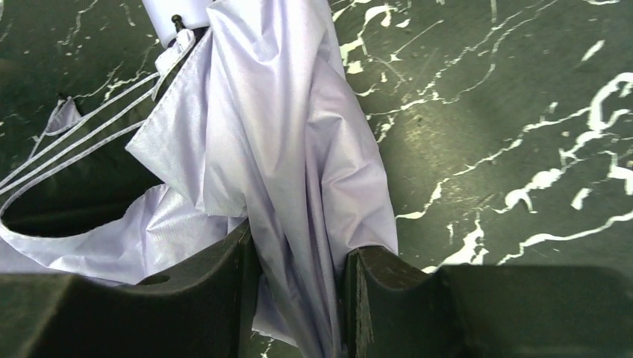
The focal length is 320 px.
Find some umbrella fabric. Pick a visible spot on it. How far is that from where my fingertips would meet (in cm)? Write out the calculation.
Where the fingertips would meet: at (299, 220), depth ≈ 14.9 cm
Umbrella fabric: at (254, 137), depth ≈ 10.7 cm
Forward = object depth - fingertip depth = 10.7 - 14.9 = -4.2 cm
Right of the fingertips ≈ -1.3 cm
Down from the fingertips ≈ -3.2 cm
Straight-line distance = sqrt(forward^2 + right^2 + down^2) = sqrt((-4.2)^2 + (-1.3)^2 + (-3.2)^2) = 5.4 cm
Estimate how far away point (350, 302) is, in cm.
9.3
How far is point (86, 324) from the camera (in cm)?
3.6
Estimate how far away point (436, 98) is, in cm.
16.1
